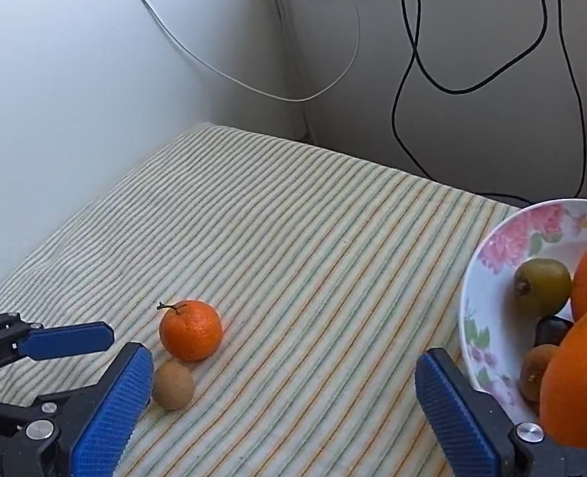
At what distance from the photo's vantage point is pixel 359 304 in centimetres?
22.9

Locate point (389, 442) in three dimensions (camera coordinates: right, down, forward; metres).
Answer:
(0.047, 0.097, 0.167)

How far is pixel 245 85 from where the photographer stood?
511mm

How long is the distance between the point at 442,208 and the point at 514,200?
260 millimetres

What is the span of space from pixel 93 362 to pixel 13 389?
0.257 feet

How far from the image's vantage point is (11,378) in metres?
0.23

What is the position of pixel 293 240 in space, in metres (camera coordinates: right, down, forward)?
(0.000, 0.001, 0.278)

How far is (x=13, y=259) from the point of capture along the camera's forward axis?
340 mm

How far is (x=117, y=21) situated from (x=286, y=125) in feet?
1.04

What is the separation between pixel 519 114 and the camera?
1.260 ft

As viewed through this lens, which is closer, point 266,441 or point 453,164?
point 266,441

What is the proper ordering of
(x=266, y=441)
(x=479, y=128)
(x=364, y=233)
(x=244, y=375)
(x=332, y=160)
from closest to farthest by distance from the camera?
1. (x=266, y=441)
2. (x=244, y=375)
3. (x=364, y=233)
4. (x=332, y=160)
5. (x=479, y=128)

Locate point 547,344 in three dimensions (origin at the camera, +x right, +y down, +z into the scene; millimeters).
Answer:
(117, 48, 149)

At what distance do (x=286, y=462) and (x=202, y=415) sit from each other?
5.5cm

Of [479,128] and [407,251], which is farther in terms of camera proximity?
[479,128]

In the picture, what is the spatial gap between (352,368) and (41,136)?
0.36 m

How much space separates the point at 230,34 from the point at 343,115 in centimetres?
20.3

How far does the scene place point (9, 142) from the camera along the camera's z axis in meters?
0.30

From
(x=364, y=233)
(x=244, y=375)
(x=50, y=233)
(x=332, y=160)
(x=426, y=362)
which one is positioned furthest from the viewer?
(x=50, y=233)

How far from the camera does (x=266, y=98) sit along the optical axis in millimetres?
550

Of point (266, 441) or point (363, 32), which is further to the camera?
point (363, 32)

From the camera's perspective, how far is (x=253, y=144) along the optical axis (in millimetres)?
393

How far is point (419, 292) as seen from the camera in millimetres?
225
